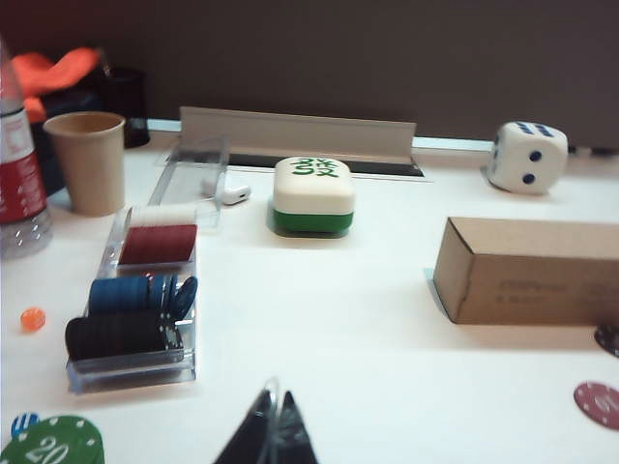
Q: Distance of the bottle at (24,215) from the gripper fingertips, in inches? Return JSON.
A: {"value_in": 15.1}
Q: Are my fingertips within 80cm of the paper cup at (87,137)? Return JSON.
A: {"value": true}
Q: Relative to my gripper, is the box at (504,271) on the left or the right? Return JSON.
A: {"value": "right"}
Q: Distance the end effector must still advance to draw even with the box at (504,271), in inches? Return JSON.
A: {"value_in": 8.5}
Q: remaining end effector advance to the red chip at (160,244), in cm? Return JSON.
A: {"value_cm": 25.5}
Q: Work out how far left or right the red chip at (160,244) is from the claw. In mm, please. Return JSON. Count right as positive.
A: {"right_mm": -127}
